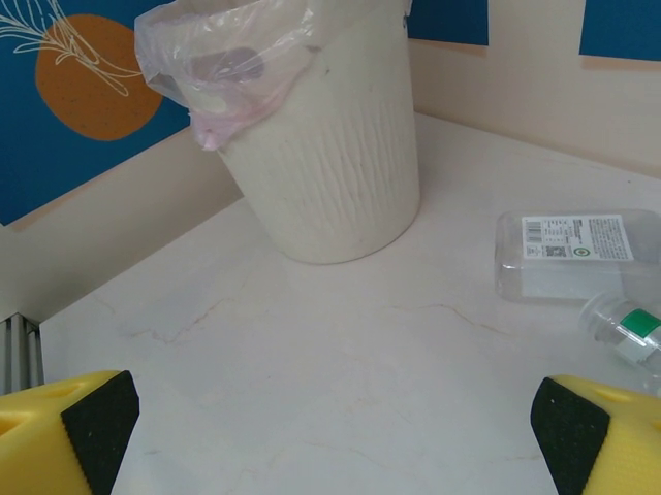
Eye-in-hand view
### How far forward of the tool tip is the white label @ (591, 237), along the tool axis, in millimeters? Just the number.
264

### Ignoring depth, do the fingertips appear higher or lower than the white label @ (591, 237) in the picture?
lower

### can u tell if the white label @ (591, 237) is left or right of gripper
right

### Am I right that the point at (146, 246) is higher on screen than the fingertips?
yes

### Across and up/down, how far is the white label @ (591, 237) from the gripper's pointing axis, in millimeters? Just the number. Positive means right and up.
[235, -84]

